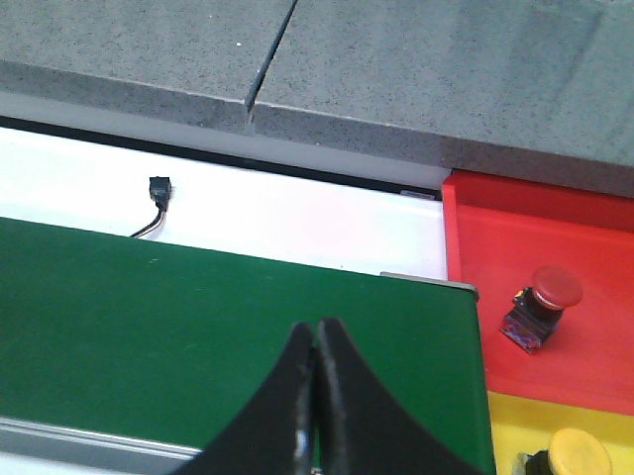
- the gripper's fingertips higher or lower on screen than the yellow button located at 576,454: higher
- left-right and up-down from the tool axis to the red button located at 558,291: right: 184 mm and down: 110 mm
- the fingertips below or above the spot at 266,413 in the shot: above
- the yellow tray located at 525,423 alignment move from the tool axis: right: 159 mm and down: 205 mm
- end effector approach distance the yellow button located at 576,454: 134 mm
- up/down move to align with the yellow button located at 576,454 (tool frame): down: 164 mm
